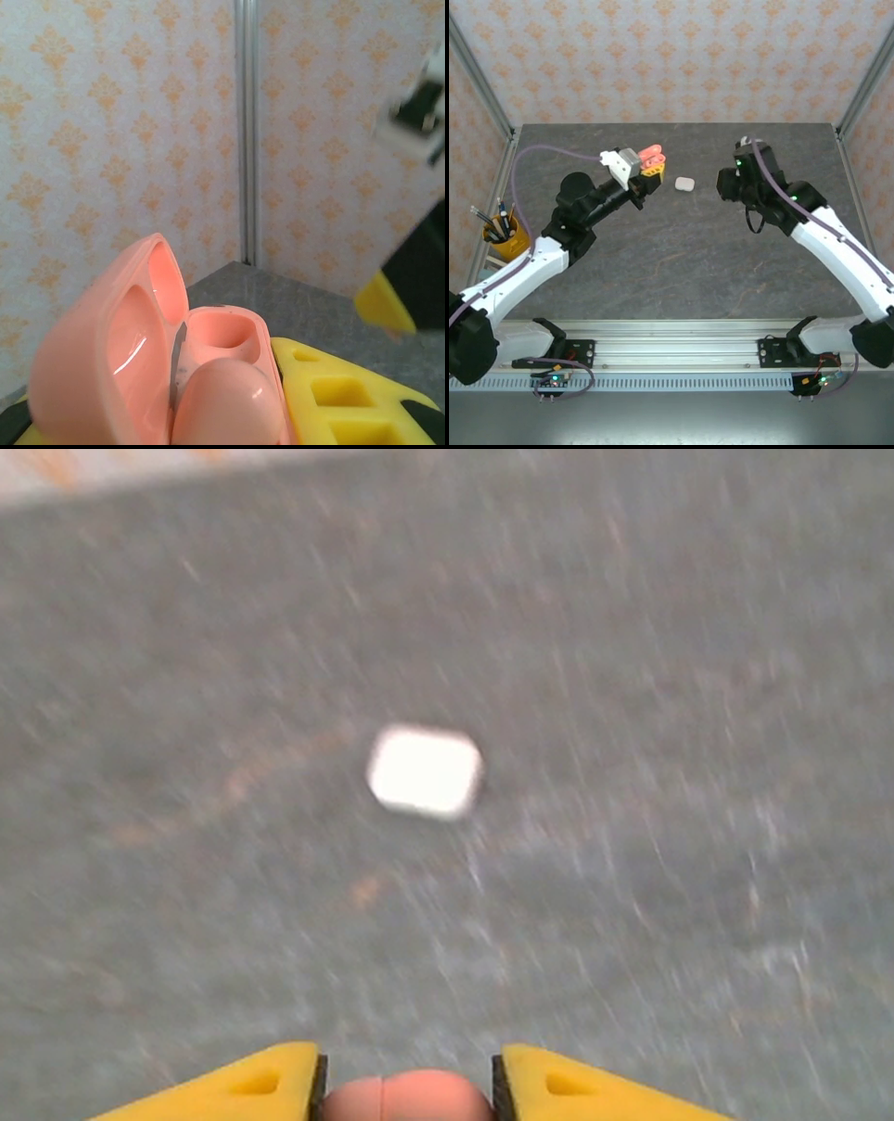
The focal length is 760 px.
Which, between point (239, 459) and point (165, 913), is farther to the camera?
point (239, 459)

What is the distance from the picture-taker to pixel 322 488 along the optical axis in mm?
553

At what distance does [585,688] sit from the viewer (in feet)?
1.420

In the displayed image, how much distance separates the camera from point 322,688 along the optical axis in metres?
0.477

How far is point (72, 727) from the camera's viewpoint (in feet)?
1.687

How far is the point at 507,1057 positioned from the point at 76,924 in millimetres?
431

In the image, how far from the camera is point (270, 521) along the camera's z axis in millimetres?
552

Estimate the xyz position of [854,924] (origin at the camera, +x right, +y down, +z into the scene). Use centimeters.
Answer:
(18.5, 6.3, 34.9)

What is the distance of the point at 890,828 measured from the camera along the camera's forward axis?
363 millimetres

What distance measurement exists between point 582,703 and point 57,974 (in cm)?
34.4

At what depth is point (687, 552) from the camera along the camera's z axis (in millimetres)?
455

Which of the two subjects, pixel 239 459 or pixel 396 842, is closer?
pixel 396 842

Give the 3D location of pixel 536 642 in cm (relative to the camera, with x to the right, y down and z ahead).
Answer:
(5.2, -8.4, 45.3)

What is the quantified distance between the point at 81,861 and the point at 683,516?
42.9cm

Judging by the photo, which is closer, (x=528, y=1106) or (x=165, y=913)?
(x=528, y=1106)

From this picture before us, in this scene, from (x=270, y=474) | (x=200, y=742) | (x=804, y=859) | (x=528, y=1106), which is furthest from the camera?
(x=270, y=474)

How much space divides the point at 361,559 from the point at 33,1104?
387 millimetres

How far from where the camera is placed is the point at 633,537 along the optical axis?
0.469 meters

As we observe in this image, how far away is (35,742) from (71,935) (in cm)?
15.3

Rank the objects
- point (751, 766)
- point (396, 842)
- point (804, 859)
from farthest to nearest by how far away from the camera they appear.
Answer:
point (396, 842), point (751, 766), point (804, 859)

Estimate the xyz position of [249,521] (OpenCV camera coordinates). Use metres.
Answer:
(-0.147, -0.195, 0.558)

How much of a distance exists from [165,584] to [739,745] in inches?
16.16

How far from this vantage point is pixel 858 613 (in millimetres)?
413
